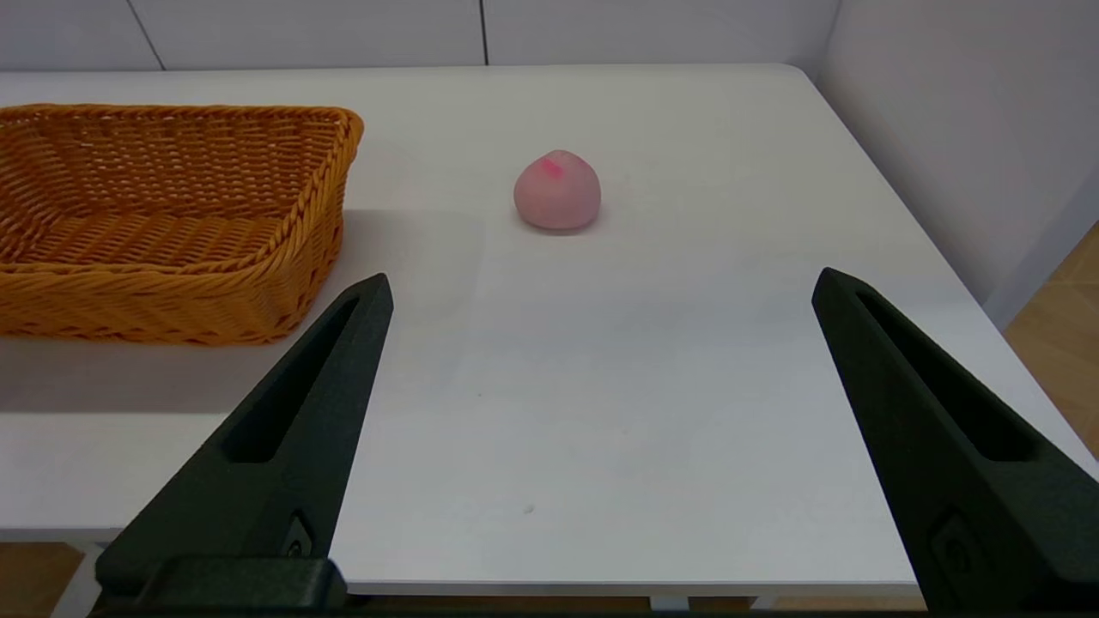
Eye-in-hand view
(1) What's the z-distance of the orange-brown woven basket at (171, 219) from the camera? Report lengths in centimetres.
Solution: About 44.3 centimetres from the camera.
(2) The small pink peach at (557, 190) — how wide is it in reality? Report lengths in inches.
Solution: About 2.6 inches, judging by the image.
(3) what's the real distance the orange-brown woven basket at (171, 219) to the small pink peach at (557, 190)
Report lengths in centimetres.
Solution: It comes to 31.5 centimetres.
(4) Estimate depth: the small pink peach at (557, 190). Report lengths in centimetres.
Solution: The camera is 39.4 centimetres from the small pink peach at (557, 190).
